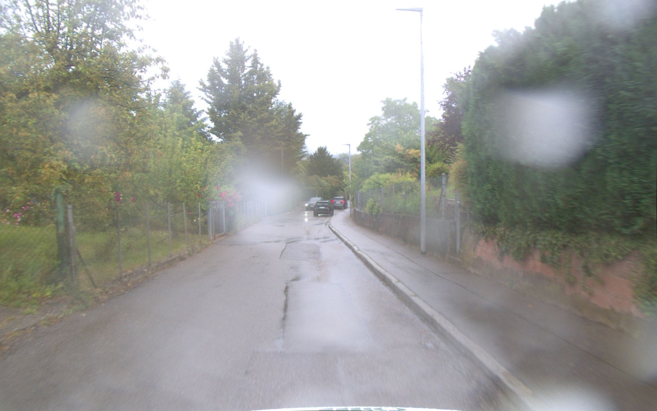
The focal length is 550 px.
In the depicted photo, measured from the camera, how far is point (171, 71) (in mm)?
9188

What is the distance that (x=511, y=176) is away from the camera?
8.38 metres

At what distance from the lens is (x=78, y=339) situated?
20.4 ft

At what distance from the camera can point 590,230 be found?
6603 millimetres

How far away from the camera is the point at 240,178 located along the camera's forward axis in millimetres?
37997

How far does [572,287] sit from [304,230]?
847 inches

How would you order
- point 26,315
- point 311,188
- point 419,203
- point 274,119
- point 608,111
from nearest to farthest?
point 608,111, point 26,315, point 419,203, point 274,119, point 311,188

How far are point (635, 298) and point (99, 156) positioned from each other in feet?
26.6

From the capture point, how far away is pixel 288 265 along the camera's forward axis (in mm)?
13380

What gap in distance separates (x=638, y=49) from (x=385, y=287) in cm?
610

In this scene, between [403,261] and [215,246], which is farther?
[215,246]

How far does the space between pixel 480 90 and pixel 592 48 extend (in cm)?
360

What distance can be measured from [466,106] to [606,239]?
4683mm

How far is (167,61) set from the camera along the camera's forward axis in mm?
10194

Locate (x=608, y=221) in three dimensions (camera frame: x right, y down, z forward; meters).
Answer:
(3.02, 0.20, 6.08)

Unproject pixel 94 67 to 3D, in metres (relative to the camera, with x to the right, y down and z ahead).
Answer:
(-3.65, -1.95, 8.43)

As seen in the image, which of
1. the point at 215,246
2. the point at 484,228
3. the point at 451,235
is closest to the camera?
the point at 484,228

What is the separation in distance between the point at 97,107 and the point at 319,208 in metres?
42.2

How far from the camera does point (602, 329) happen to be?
5.84m

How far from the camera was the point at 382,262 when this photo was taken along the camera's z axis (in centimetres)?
1279

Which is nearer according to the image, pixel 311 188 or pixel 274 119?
pixel 274 119

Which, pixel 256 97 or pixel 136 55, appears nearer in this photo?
pixel 136 55

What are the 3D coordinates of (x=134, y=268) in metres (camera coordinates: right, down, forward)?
(-4.05, 1.28, 11.22)
